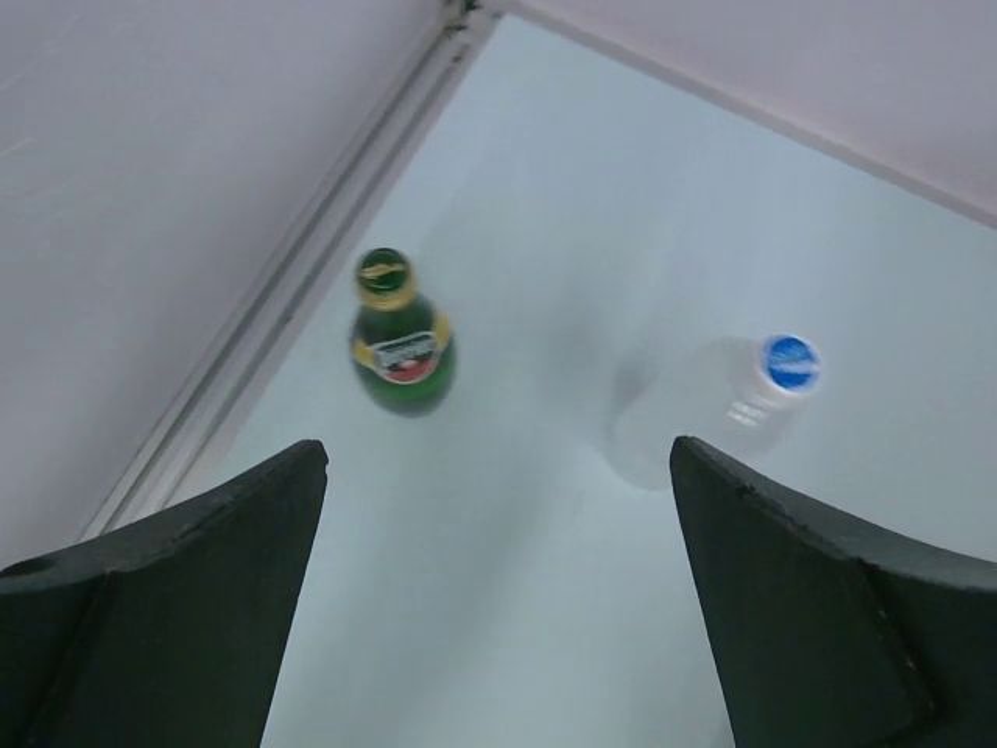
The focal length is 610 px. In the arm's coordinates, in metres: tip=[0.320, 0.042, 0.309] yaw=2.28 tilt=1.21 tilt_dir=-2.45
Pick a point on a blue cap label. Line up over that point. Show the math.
Blue cap label: at (790, 362)
Spot straight below the gripper: (473, 539)
Offset right in the image ≈ 0.132 m
Offset up in the image ≈ 0.060 m
Image right, in the arm's axes = (cos(yaw), sin(yaw)) = (cos(2.28), sin(2.28)) = (-0.651, 0.759)
Image up, in the arm's axes = (-sin(yaw), cos(yaw)) = (-0.759, -0.651)
Move = offset right × image right + offset up × image up = 0.132 × (-0.651, 0.759) + 0.060 × (-0.759, -0.651) = (-0.131, 0.061) m
New position = tip + move = (0.320, 0.042) + (-0.131, 0.061) = (0.189, 0.103) m
Distance to move = √((-0.131)² + 0.061²) = 0.145 m
Lined up to begin with (within 0.02 m)? 0.145 ≥ 0.02, so no
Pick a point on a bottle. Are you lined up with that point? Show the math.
Bottle: at (402, 349)
Spot straight below the gripper: (473, 539)
Offset right in the image ≈ -0.043 m
Offset up in the image ≈ 0.091 m
Image right, in the arm's axes = (cos(yaw), sin(yaw)) = (cos(2.28), sin(2.28)) = (-0.651, 0.759)
Image up, in the arm's axes = (-sin(yaw), cos(yaw)) = (-0.759, -0.651)
Move = offset right × image right + offset up × image up = -0.043 × (-0.651, 0.759) + 0.091 × (-0.759, -0.651) = (-0.041, -0.092) m
New position = tip + move = (0.320, 0.042) + (-0.041, -0.092) = (0.279, -0.050) m
Distance to move = √((-0.041)² + (-0.092)²) = 0.101 m
Lined up (within 0.02 m)? 0.101 ≥ 0.02, so no
